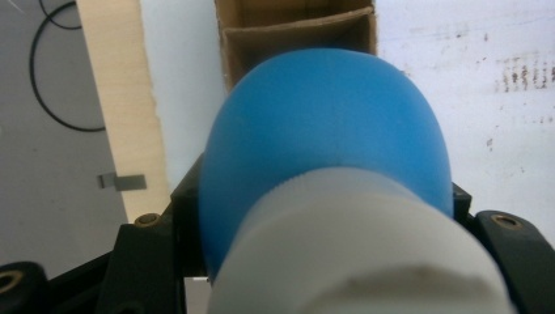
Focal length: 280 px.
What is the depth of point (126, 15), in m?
0.333
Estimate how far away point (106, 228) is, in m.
0.995
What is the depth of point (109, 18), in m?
0.334
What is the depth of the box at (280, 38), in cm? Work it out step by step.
True span ≈ 9.8 cm
Opposite edges: (220, 45), (375, 28)
Span in pixels = √((375 − 220)² + (45 − 28)²) = 156 px
Depth = focal length × true span ÷ span in pixels = 280 × 9.8 ÷ 156 = 17.6 cm
